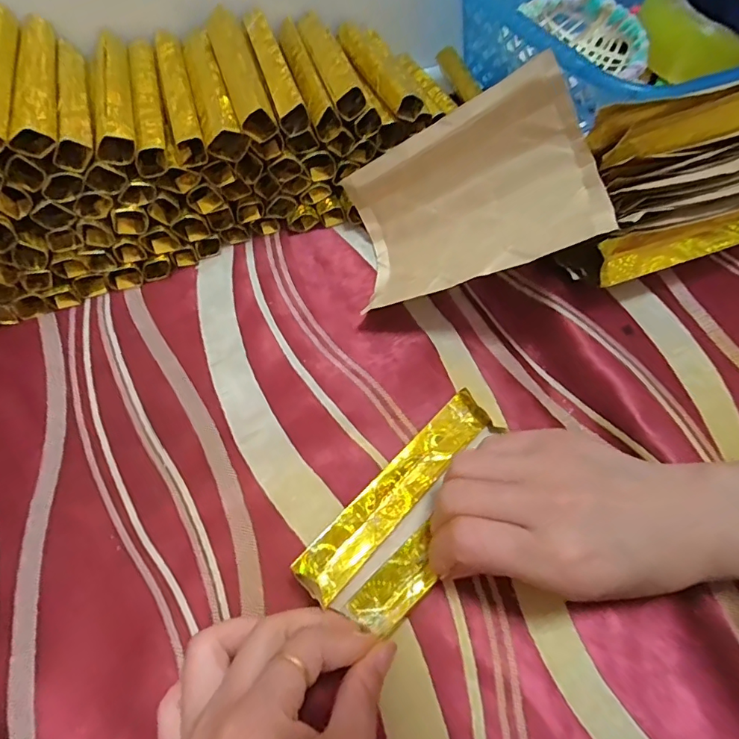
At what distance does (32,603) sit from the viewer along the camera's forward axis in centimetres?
24.1

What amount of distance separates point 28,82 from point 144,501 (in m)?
0.25

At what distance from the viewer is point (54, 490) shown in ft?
0.89

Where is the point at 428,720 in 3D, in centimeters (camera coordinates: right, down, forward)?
(2.6, 15.4, 21.8)

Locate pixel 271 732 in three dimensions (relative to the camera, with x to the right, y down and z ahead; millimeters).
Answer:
(-33, 122, 167)

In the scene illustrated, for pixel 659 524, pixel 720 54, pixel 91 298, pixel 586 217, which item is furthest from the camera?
pixel 720 54

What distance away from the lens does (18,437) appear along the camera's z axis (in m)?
0.29

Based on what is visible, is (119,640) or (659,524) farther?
(119,640)

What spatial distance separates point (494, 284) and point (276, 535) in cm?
21.6

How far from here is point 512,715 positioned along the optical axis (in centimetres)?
22.0

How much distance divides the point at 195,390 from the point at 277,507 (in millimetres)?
92

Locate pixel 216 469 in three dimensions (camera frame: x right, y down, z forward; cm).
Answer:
(-8.7, 5.7, 27.3)

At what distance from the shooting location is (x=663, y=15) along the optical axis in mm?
418

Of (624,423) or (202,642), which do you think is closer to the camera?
(202,642)

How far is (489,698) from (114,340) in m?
0.29

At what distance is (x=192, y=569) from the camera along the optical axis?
0.25m

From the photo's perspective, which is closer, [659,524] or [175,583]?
[659,524]

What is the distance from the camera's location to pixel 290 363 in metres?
0.31

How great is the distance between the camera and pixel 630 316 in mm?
309

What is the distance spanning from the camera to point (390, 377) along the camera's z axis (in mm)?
300

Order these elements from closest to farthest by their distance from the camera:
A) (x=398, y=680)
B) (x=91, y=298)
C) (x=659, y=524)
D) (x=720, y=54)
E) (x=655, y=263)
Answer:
1. (x=659, y=524)
2. (x=398, y=680)
3. (x=655, y=263)
4. (x=91, y=298)
5. (x=720, y=54)

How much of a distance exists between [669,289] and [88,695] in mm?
397

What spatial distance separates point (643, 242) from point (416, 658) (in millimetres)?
266
